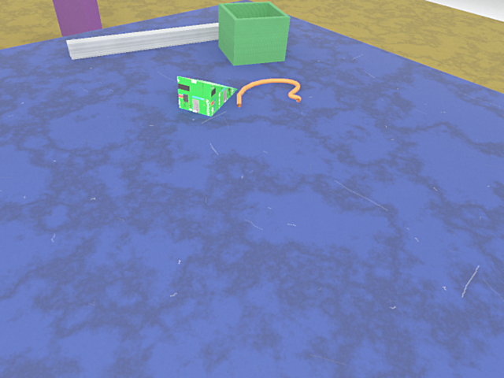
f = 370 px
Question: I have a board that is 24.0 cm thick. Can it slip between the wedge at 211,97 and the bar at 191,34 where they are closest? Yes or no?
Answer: No

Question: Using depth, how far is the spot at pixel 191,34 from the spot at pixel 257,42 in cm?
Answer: 13.0 cm

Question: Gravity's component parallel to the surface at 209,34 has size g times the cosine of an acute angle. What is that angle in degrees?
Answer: 0 deg

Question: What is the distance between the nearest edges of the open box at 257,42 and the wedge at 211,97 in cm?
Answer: 7.0 cm

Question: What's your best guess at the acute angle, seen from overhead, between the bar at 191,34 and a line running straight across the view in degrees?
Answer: 30 deg

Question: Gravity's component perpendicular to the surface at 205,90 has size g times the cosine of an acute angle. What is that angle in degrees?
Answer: 90 deg

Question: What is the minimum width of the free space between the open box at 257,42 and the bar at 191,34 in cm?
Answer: 2.9 cm

